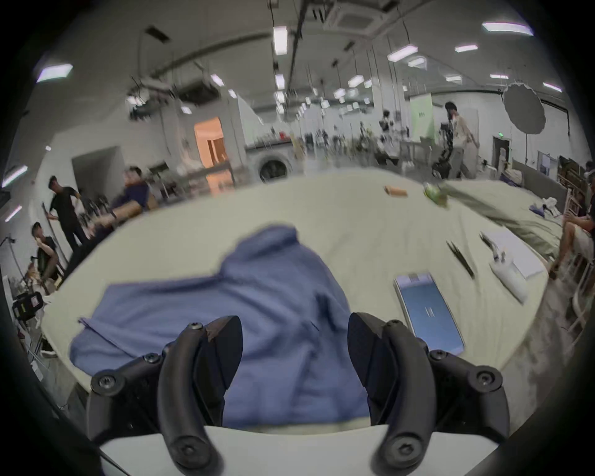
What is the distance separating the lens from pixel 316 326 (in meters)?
0.220

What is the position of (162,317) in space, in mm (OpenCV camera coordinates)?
(-267, 156, 260)

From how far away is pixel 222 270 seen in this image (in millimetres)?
352

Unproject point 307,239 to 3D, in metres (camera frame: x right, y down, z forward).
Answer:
(0.024, 0.001, 0.431)

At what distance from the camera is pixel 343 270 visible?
318mm

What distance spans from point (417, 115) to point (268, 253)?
6.034m

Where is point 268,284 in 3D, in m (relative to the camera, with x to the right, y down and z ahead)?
(-0.052, 0.081, 0.306)

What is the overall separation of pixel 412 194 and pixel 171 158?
7.453 metres

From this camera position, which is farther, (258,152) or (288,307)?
(258,152)

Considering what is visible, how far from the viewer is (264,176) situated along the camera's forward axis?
211.8 cm

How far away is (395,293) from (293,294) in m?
0.167

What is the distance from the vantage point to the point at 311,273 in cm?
29.9

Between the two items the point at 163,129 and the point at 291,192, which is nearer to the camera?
the point at 291,192

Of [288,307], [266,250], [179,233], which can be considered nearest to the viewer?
[288,307]

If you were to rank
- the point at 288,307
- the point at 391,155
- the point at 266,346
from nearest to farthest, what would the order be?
the point at 266,346 < the point at 288,307 < the point at 391,155

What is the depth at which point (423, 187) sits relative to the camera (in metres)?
0.683

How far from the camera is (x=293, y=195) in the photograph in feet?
2.447

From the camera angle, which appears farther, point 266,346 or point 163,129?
point 163,129

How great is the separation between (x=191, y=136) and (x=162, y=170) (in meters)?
1.964

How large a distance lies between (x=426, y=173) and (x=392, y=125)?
1560mm

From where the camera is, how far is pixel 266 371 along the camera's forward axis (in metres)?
0.181

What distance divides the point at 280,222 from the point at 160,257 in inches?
16.21

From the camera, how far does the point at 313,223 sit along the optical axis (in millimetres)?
497
